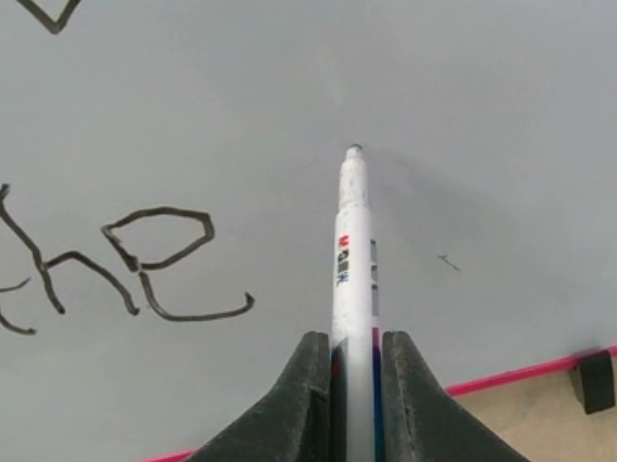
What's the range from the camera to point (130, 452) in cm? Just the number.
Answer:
28.9
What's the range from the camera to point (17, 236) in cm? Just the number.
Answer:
22.6
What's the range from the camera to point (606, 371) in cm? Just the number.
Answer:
26.5
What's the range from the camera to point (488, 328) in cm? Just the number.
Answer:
25.8
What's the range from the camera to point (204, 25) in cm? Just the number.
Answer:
18.9
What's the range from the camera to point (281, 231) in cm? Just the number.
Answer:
22.9
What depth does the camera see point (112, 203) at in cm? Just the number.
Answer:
22.1
